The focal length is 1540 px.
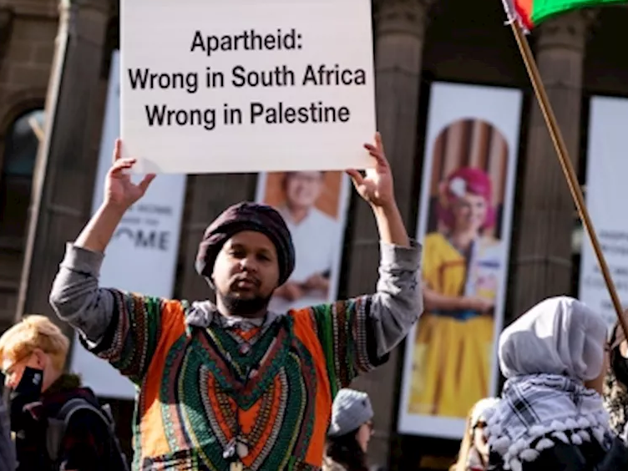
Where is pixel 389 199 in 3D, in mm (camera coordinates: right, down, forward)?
(227, -109, 4618)

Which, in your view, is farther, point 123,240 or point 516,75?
point 516,75

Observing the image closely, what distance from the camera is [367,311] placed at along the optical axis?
14.6 feet

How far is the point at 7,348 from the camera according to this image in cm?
573

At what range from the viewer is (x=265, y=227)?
4.42 m

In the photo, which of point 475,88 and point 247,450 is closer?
point 247,450

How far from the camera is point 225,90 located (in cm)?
473

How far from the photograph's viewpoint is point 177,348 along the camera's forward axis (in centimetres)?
428

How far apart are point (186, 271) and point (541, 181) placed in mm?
5407

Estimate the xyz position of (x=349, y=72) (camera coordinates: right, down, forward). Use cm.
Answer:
(11, -50, 475)

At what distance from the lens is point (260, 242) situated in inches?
174

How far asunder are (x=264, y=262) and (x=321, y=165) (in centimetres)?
43

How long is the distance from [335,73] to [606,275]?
41.1 inches

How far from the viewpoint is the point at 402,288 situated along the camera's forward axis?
4443 mm

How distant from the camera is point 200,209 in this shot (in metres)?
22.6

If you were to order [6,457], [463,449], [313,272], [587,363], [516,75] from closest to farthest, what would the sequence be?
1. [6,457]
2. [587,363]
3. [463,449]
4. [313,272]
5. [516,75]

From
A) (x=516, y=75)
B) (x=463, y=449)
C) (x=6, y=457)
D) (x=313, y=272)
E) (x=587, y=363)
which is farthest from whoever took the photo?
(x=516, y=75)

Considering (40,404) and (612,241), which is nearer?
(40,404)

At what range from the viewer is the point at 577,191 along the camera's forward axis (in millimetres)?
4741

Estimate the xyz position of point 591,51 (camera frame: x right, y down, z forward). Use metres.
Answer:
(4.63, -3.07, 25.75)

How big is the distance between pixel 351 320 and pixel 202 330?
0.44 m

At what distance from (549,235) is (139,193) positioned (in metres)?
18.3

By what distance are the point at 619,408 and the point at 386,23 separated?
18432 millimetres
